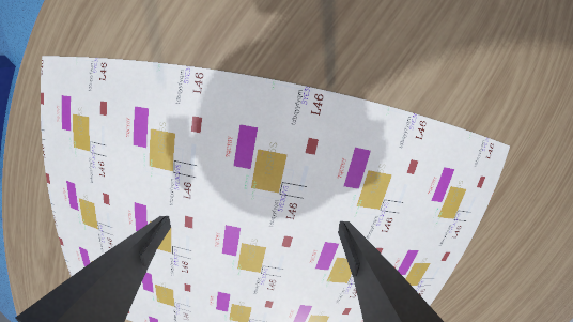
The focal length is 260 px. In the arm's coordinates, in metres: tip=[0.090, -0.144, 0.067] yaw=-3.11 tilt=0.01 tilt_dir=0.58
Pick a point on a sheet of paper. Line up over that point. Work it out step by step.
Sheet of paper: pixel (254, 196)
Where the gripper would land: (257, 198)
Gap right in the image ~ -0.001 m
Gap up in the image ~ 0.002 m
Image right, in the arm's axes = (cos(yaw), sin(yaw)) = (cos(-3.11), sin(-3.11)) = (-1.000, -0.032)
Image up, in the arm's axes = (-sin(yaw), cos(yaw)) = (0.032, -1.000)
Move = gap right * image right + gap up * image up = -0.001 * (-1.000, -0.032) + 0.002 * (0.032, -1.000) = (0.001, -0.002) m
Target = tip + move = (0.090, -0.144) + (0.001, -0.002) = (0.091, -0.146) m
Length of the move = sqrt(0.001**2 + (-0.002)**2) = 0.002 m
Lined up before the move (within 0.02 m)? 0.002 < 0.02, so yes
